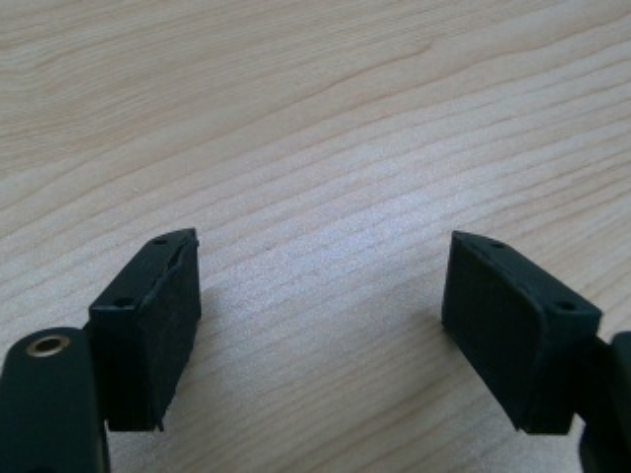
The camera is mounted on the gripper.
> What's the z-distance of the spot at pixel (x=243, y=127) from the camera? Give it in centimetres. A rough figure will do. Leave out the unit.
14
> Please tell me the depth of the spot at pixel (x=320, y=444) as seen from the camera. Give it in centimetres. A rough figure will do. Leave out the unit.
9
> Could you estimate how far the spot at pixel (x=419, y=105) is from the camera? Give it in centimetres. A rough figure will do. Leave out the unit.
15
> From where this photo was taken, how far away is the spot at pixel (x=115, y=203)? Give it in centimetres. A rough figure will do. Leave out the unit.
12
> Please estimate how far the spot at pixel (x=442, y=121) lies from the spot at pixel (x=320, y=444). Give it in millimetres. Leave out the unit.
108
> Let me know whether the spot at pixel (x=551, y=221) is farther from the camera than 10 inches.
no
